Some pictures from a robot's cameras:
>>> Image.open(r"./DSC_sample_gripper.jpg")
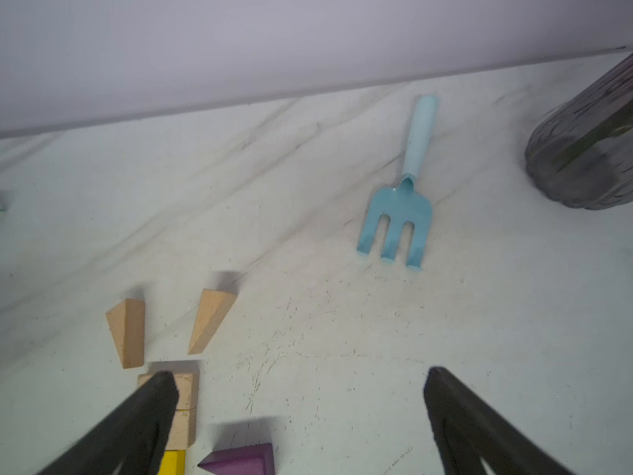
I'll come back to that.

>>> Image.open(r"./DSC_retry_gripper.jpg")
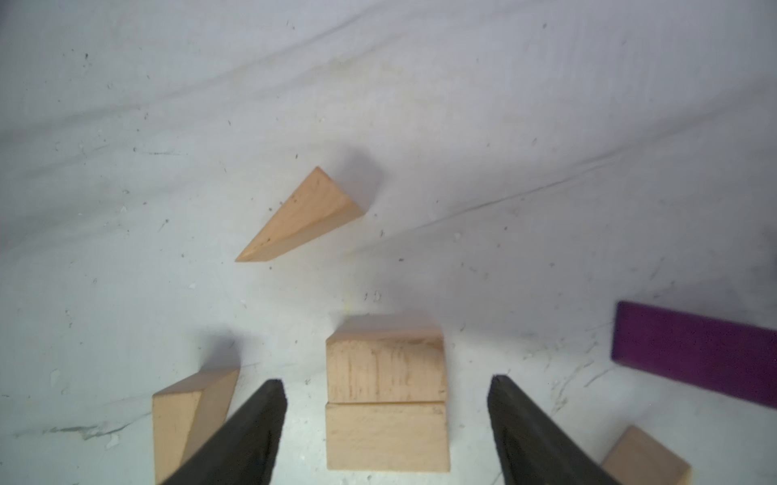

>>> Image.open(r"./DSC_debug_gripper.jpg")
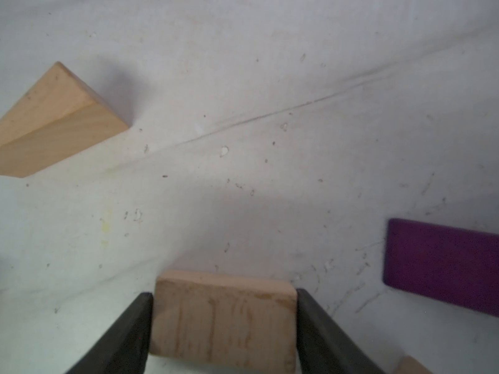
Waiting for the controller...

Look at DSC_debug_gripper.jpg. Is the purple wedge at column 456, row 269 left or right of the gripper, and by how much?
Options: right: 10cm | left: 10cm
right: 10cm
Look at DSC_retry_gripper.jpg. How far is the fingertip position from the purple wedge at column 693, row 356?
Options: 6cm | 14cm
14cm
